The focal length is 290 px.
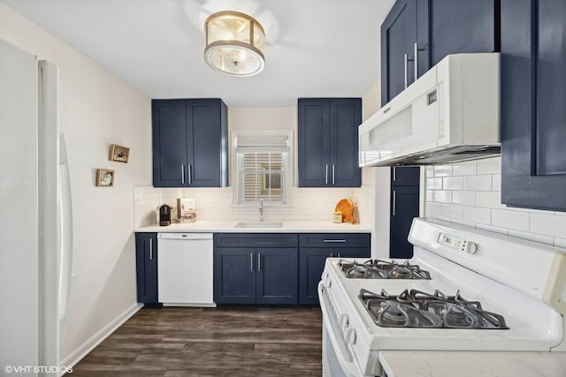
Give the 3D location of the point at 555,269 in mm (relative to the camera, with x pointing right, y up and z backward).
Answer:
(740, -221, -774)

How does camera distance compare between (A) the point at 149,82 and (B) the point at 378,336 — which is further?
(A) the point at 149,82

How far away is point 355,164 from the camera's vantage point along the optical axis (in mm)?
3320

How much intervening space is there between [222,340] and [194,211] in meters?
1.65

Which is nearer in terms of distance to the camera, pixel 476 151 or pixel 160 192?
pixel 476 151

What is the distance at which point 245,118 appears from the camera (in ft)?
12.1

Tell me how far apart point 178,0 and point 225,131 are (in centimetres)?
203

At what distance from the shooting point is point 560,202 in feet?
1.94

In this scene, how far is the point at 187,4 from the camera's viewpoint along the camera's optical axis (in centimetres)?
158

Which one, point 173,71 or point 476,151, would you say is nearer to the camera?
point 476,151

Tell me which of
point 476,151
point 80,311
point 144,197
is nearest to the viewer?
point 476,151

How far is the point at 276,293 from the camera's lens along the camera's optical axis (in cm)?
309

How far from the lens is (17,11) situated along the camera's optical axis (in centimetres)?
166

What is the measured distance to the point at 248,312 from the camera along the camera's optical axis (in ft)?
9.89

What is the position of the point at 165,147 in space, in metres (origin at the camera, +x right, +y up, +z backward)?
(-1.39, 0.48, -3.38)

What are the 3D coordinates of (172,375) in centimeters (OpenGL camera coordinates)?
(-78, -133, -202)

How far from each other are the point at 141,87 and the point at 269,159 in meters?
1.65

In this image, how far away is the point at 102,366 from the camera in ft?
6.93

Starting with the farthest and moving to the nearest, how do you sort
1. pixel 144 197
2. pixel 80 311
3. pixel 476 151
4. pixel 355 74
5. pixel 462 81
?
1. pixel 144 197
2. pixel 355 74
3. pixel 80 311
4. pixel 476 151
5. pixel 462 81

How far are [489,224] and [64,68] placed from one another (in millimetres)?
2738

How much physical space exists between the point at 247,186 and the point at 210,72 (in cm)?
158

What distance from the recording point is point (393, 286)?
4.28 ft

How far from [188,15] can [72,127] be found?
1.22 m
